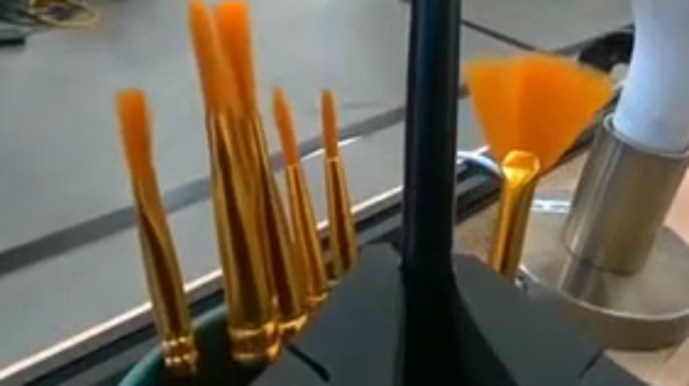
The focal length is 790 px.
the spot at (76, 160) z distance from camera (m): 2.00
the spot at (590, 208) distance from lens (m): 0.34
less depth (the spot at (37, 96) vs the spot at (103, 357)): spot at (103, 357)
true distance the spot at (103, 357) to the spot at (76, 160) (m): 1.83
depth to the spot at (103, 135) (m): 2.11
